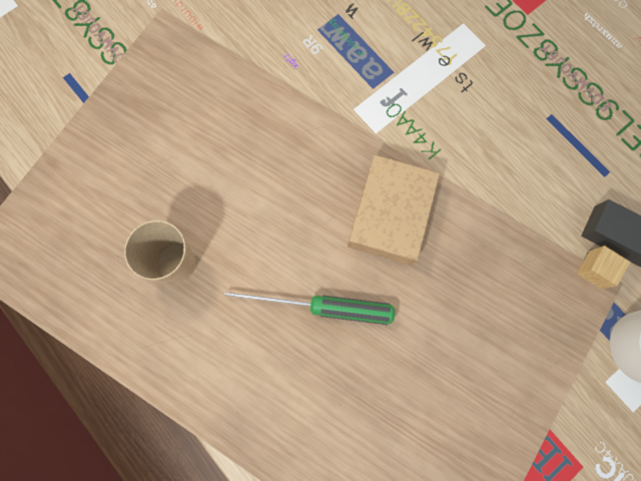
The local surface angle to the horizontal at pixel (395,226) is 0°.
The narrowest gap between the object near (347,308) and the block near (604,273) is 18.2cm.
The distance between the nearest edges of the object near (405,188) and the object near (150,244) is 14.2cm.
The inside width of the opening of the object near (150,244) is 4.8cm.
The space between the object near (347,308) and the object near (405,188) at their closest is 4.2cm.
